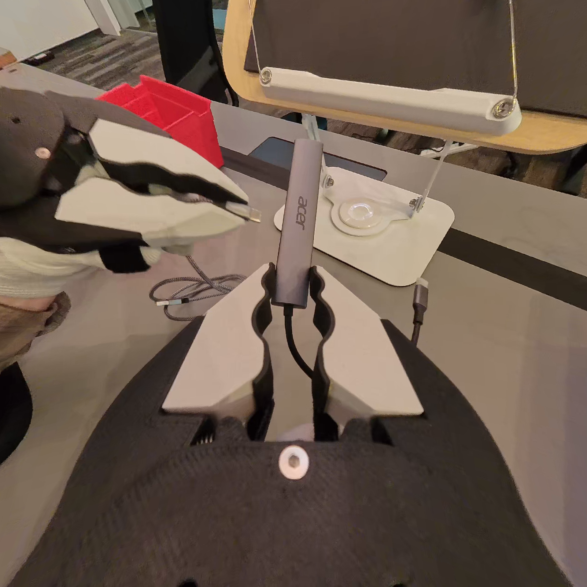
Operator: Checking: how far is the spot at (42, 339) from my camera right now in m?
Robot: about 0.320 metres
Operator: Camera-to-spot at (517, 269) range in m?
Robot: about 0.299 metres
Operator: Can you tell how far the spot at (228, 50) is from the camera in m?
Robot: about 0.254 metres
